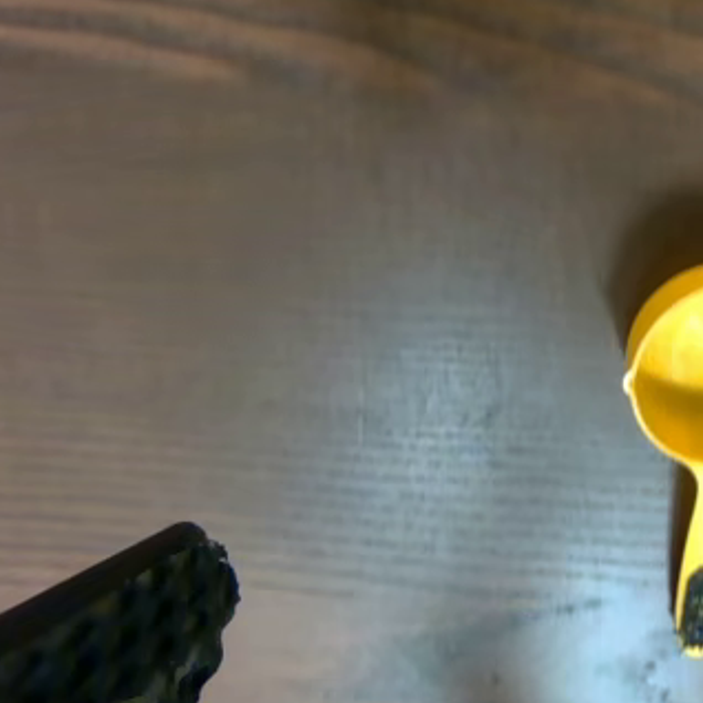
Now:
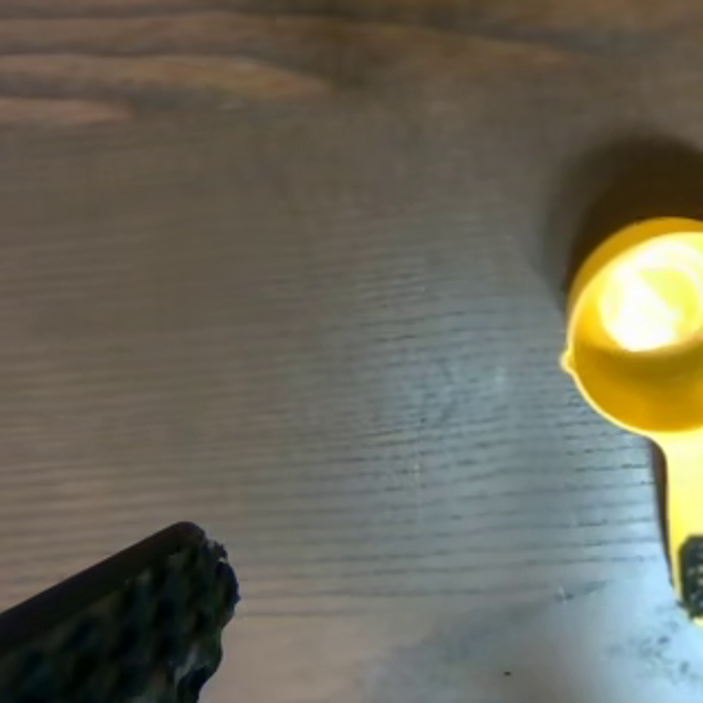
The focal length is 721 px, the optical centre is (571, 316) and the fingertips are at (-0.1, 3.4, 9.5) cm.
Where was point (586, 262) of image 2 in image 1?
[656, 293]
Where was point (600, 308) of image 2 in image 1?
[661, 337]
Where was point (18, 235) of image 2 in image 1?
[112, 175]
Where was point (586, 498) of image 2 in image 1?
[605, 517]
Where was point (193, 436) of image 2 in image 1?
[240, 401]
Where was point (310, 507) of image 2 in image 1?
[339, 486]
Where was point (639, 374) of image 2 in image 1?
[686, 405]
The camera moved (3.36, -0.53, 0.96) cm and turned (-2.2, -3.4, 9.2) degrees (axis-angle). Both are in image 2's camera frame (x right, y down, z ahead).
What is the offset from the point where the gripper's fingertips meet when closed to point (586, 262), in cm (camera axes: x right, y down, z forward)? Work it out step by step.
In image 1: (656, 293)
Lens distortion: small
With the camera's turn undone = (656, 293) rotated by (2.2, 3.4, -9.2) degrees = (693, 248)
Shift in x = 693 − 586 = 107 px
Pixels from centre = 693 − 571 = 122 px
Depth = (focal length × move right − pixels from centre × move ahead) / shift = (721 × 3.36 − 122 × 0.96) / 107 = (2422.56 − 117.12) / 107 = 2305.44 / 107 = 21.5 cm
Right of the camera = (x − centre x) × depth / focal length = (586 − 571) × 21.5 / 721 = 0.4 cm
Down from the camera = (y − centre y) × depth / focal length = (262 − 316) × 21.5 / 721 = -1.6 cm
Offset = (right, down, depth) − fingertips = (0.4, -1.6, 21.5) − (-0.1, 3.4, 9.5) = (0.5, -5.0, 12.0) cm
Is that point where the fingertips would close? no
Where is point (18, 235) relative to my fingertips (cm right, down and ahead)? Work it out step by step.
In image 1: (112, 175)
Lens distortion: small
With the camera's turn undone = (112, 175) rotated by (2.2, 3.4, -9.2) degrees = (149, 222)
Shift in x = 149 − 18 = 131 px
Pixels from centre = 149 − 571 = -422 px
Depth = (focal length × move right − pixels from centre × move ahead) / shift = (721 × 3.36 − (-422) × 0.96) / 131 = (2422.56 − (-405.12)) / 131 = 2827.68 / 131 = 21.6 cm
Right of the camera ≈ -16.8 cm
Down from the camera ≈ -2.5 cm
Offset = (right, down, depth) − fingertips = (-16.8, -2.5, 21.6) − (-0.1, 3.4, 9.5) = (-16.7, -5.9, 12.1) cm
Is that point where the fingertips would close? no
